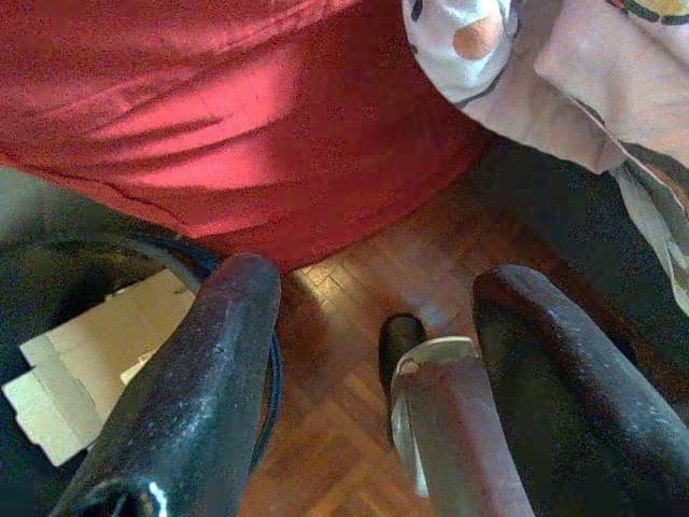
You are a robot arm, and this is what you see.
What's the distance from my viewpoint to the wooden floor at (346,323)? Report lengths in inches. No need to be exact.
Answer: 25
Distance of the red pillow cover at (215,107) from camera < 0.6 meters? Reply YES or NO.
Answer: YES
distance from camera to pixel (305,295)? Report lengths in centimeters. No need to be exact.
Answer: 65
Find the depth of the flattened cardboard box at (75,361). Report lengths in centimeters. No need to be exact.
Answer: 50
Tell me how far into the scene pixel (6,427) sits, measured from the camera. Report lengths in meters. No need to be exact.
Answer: 0.45
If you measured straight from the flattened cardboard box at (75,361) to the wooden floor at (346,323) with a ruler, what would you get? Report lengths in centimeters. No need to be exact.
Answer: 35
